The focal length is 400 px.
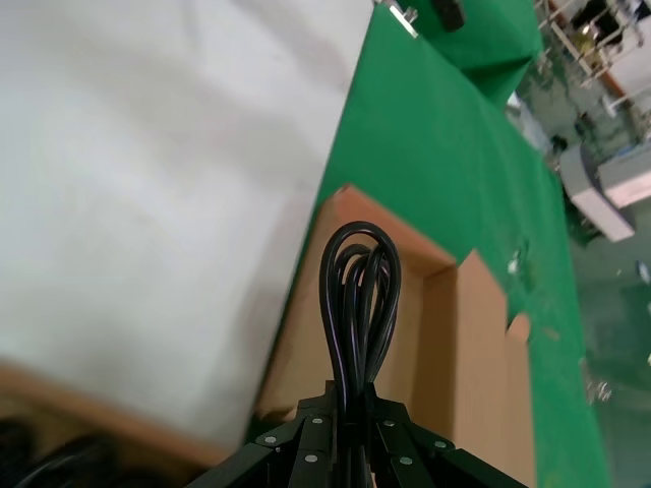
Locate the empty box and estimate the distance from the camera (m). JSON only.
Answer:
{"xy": [431, 341], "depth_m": 0.456}

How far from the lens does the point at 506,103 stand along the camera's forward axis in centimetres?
134.7

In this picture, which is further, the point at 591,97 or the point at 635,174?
the point at 591,97

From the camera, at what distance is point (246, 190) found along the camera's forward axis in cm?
40.1

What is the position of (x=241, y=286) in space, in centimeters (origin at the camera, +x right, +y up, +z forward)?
(-7.7, -3.5, 35.7)

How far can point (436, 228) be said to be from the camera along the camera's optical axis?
58.3 centimetres

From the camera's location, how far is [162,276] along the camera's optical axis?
318mm

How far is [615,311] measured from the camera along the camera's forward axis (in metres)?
2.824

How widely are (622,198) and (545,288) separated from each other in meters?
2.733

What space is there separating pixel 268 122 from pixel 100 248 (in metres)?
0.238

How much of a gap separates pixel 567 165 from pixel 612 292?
3.311 feet

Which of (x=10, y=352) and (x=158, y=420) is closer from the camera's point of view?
(x=10, y=352)

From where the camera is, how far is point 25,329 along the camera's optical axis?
0.252 m

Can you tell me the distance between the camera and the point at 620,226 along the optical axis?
283.3 cm

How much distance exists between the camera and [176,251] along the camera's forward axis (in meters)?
0.332

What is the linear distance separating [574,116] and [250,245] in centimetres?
475.5

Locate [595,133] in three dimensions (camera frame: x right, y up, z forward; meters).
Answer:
(2.937, 1.241, 4.321)

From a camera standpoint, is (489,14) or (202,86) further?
(489,14)
